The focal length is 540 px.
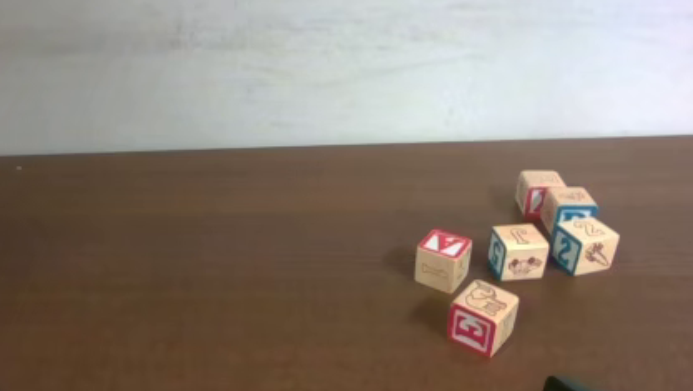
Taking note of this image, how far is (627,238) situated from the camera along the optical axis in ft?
1.52

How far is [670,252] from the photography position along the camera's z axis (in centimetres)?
44.7

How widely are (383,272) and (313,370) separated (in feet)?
0.37

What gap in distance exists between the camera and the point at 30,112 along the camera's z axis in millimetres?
601

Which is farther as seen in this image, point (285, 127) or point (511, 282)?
point (285, 127)

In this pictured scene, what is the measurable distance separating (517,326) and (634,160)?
319 mm

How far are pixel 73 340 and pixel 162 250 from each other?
0.12 metres

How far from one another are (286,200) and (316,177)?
0.06 metres

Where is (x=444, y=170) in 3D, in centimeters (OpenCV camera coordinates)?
(9.9, -2.5, 57.5)

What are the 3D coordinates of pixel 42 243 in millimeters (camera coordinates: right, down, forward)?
(-268, 42, 444)

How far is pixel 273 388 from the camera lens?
0.31m

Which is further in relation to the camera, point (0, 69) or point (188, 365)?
point (0, 69)

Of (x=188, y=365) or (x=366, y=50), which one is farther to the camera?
(x=366, y=50)

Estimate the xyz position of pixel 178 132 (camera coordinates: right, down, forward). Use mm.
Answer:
(-199, -75, 624)

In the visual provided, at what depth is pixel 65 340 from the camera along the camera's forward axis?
34.0cm

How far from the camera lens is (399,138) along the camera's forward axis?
2.105ft

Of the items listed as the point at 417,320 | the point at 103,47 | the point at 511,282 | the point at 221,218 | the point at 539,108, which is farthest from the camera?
the point at 539,108

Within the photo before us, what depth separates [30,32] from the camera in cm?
56.1

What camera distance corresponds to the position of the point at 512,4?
0.58 meters

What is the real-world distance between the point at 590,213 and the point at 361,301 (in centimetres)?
20.0

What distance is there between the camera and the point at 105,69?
58.4 cm

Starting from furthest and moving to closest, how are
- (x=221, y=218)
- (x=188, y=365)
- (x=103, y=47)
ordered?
(x=103, y=47) → (x=221, y=218) → (x=188, y=365)

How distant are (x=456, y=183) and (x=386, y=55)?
160mm
